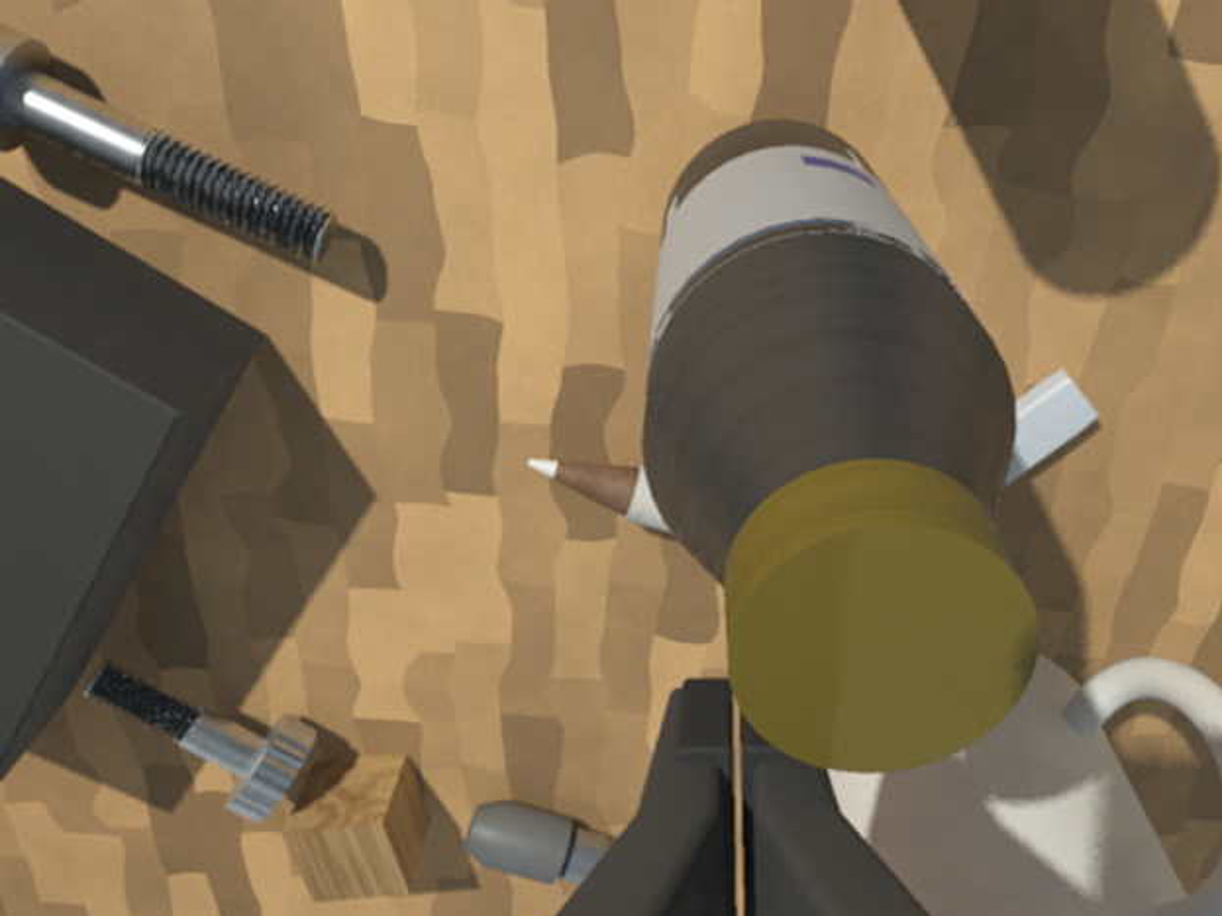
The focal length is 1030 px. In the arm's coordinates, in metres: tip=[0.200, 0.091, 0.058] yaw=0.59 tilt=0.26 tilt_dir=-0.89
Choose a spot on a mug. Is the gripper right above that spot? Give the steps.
Mug: at (1085, 865)
Spot straight below the gripper: (717, 387)
Offset right in the image ≈ 0.074 m
Offset up in the image ≈ -0.078 m
Image right, in the arm's axes = (cos(yaw), sin(yaw)) = (cos(0.59), sin(0.59)) = (0.831, 0.556)
Image up, in the arm's axes = (-sin(yaw), cos(yaw)) = (-0.556, 0.831)
Move = offset right · image right + offset up · image up = 0.074 · (0.831, 0.556) + (-0.078) · (-0.556, 0.831) = (0.105, -0.024) m
Goal = tip + move = (0.200, 0.091) + (0.105, -0.024) = (0.305, 0.067) m
Distance to move = √(0.105² + (-0.024)²) = 0.108 m
Lined up (within 0.02 m)? 0.108 ≥ 0.02, so no
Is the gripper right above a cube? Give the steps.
Cube: at (357, 828)
Spot straight below the gripper: (717, 387)
Offset right in the image ≈ -0.101 m
Offset up in the image ≈ -0.114 m
Image right, in the arm's axes = (cos(yaw), sin(yaw)) = (cos(0.59), sin(0.59)) = (0.831, 0.556)
Image up, in the arm's axes = (-sin(yaw), cos(yaw)) = (-0.556, 0.831)
Move = offset right · image right + offset up · image up = -0.101 · (0.831, 0.556) + (-0.114) · (-0.556, 0.831) = (-0.021, -0.151) m
Goal = tip + move = (0.200, 0.091) + (-0.021, -0.151) = (0.179, -0.060) m
Distance to move = √((-0.021)² + (-0.151)²) = 0.152 m
Lined up (within 0.02 m)? 0.152 ≥ 0.02, so no
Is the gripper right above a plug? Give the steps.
Plug: at (1048, 420)
Spot straight below the gripper: (717, 387)
Offset right in the image ≈ 0.077 m
Offset up in the image ≈ -0.008 m
Image right, in the arm's axes = (cos(yaw), sin(yaw)) = (cos(0.59), sin(0.59)) = (0.831, 0.556)
Image up, in the arm's axes = (-sin(yaw), cos(yaw)) = (-0.556, 0.831)
Move = offset right · image right + offset up · image up = 0.077 · (0.831, 0.556) + (-0.008) · (-0.556, 0.831) = (0.068, 0.036) m
Goal = tip + move = (0.200, 0.091) + (0.068, 0.036) = (0.268, 0.127) m
Distance to move = √(0.068² + 0.036²) = 0.077 m
Lined up (within 0.02 m)? 0.077 ≥ 0.02, so no
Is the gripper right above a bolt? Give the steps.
Bolt: at (148, 153)
Spot straight below the gripper: (717, 387)
Offset right in the image ≈ -0.111 m
Offset up in the image ≈ 0.060 m
Image right, in the arm's axes = (cos(yaw), sin(yaw)) = (cos(0.59), sin(0.59)) = (0.831, 0.556)
Image up, in the arm's axes = (-sin(yaw), cos(yaw)) = (-0.556, 0.831)
Move = offset right · image right + offset up · image up = -0.111 · (0.831, 0.556) + 0.060 · (-0.556, 0.831) = (-0.126, -0.012) m
Goal = tip + move = (0.200, 0.091) + (-0.126, -0.012) = (0.074, 0.079) m
Distance to move = √((-0.126)² + (-0.012)²) = 0.127 m
Lined up (within 0.02 m)? 0.127 ≥ 0.02, so no
